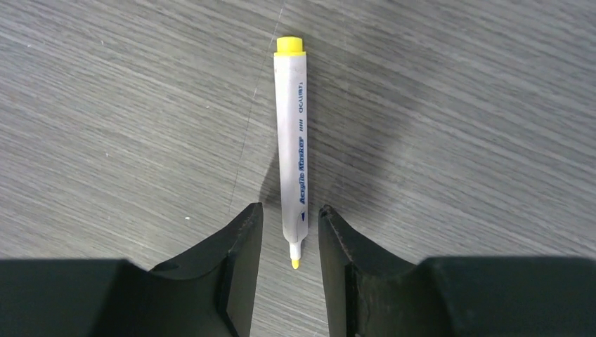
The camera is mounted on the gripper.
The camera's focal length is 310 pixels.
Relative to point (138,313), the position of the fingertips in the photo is higher.
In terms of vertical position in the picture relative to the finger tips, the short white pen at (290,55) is further up.
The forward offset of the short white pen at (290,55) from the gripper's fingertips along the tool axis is 3 cm.
